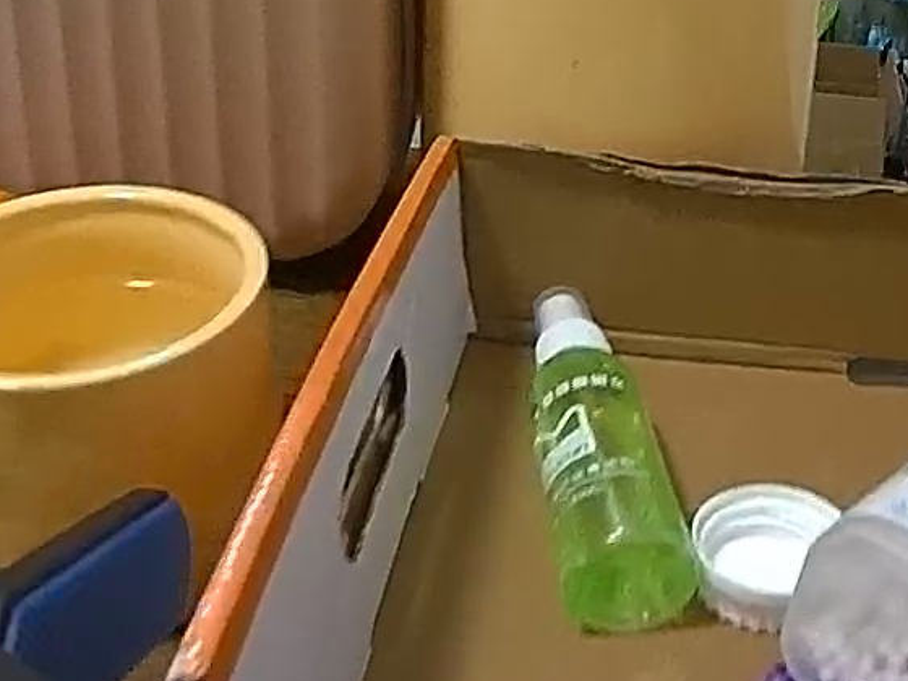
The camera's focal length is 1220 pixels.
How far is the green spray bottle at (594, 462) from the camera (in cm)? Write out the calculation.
Actual size ≈ 3.1 cm
Opposite edges: (538, 475), (663, 447)
Size in pixels = √((663 − 538)² + (475 − 447)²) = 128 px
Depth = focal length × actual size ÷ size in pixels = 1220 × 3.1 ÷ 128 = 29.5 cm
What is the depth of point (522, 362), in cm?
37.9
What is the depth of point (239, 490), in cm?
27.0
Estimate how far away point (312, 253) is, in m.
0.43
